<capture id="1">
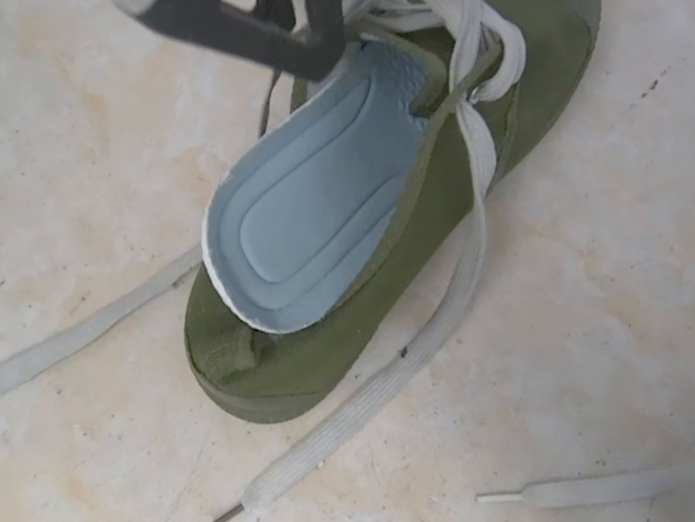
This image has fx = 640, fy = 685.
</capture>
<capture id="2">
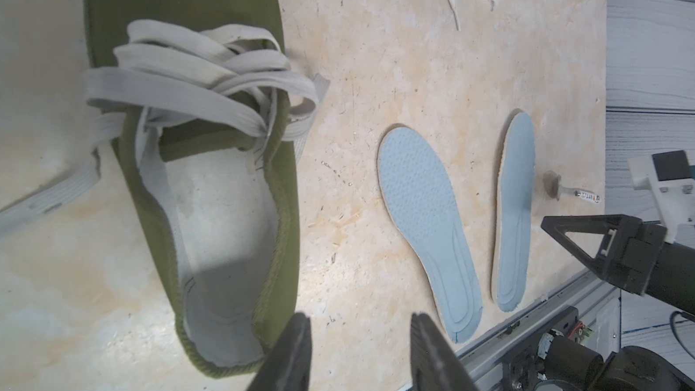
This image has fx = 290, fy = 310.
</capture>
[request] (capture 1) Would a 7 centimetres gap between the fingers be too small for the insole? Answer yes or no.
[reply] no
